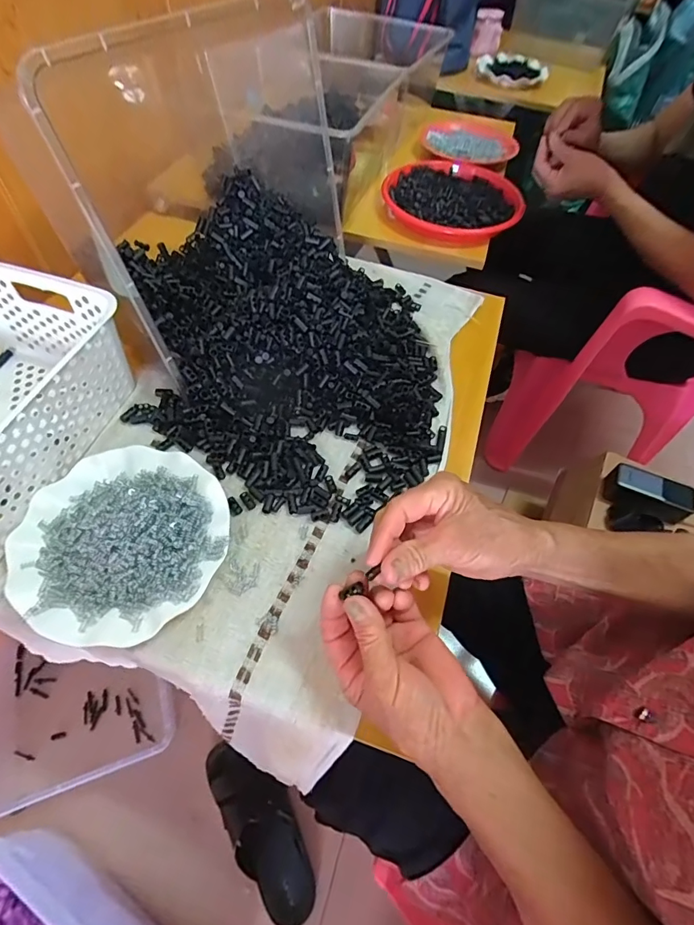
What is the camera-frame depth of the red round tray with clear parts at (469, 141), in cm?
94.7
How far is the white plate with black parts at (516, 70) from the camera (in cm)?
126.7
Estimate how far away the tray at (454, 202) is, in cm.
76.5
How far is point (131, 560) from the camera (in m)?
0.370
